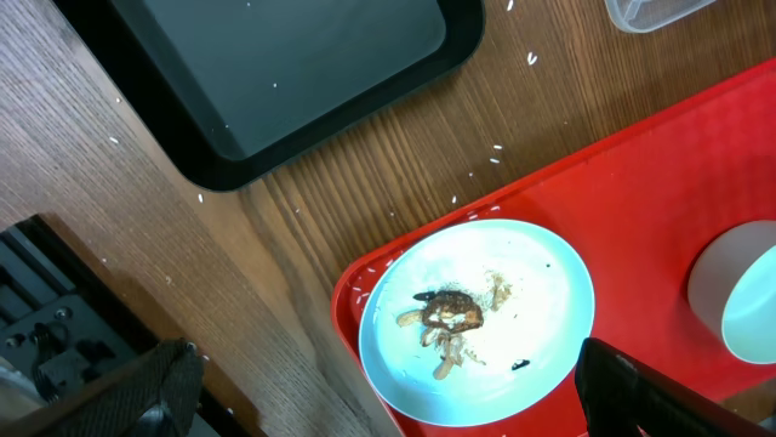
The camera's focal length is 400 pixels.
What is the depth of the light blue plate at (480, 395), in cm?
30.5
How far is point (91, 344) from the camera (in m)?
0.260
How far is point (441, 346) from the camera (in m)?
0.313
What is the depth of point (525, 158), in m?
0.281
